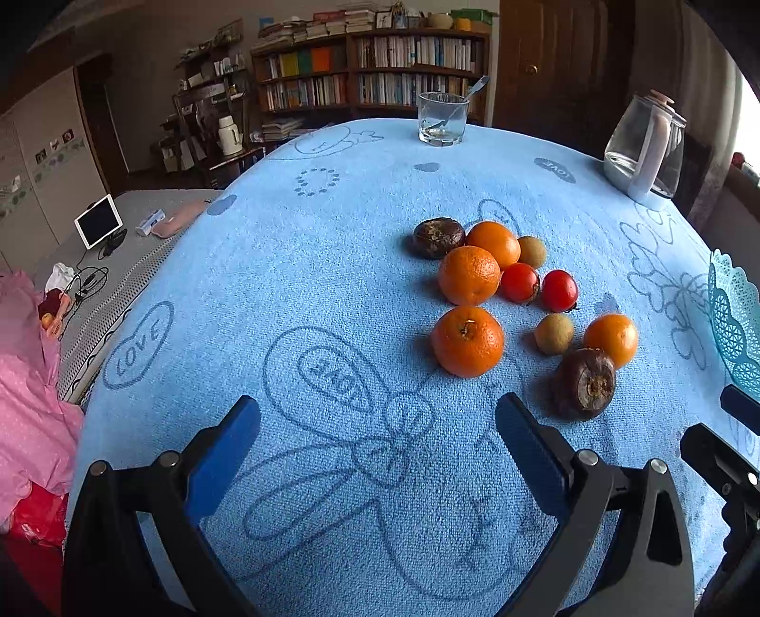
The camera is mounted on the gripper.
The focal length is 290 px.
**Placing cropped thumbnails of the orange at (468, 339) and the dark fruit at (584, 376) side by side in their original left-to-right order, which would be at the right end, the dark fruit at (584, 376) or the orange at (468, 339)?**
the dark fruit

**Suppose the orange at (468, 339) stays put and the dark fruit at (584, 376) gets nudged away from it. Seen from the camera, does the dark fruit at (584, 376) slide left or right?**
right

